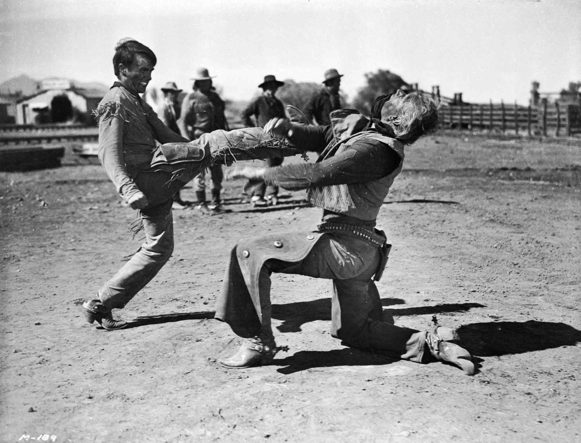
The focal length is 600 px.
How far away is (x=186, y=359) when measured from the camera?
13.0 ft

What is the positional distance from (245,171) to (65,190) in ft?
35.8

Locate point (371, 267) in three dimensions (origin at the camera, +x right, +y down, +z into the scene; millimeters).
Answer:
(516, 293, 3814)

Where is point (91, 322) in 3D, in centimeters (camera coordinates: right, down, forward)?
(-152, 77, 460)

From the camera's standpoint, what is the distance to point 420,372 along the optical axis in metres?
3.65

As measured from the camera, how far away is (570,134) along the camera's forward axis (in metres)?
25.3

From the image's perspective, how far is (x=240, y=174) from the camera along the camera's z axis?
339 cm

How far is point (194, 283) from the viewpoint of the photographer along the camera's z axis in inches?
230

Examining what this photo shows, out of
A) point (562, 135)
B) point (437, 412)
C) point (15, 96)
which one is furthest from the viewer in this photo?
point (15, 96)

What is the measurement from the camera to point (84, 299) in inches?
209

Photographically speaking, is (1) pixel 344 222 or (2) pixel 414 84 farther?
(2) pixel 414 84

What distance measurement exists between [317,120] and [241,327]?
7172 mm

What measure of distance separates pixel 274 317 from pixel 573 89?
147 feet

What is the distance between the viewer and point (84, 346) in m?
4.26

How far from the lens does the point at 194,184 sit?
11.1 metres

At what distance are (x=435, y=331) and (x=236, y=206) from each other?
277 inches

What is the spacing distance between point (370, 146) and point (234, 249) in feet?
3.36

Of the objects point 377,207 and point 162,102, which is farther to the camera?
point 162,102

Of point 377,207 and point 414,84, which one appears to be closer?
point 377,207

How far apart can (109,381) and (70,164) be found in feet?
56.4

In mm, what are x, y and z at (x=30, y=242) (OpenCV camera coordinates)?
(-3447, 281, 7957)

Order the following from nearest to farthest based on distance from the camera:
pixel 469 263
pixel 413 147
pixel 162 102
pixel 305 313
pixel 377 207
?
pixel 377 207 → pixel 305 313 → pixel 469 263 → pixel 162 102 → pixel 413 147

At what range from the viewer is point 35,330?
4594 millimetres
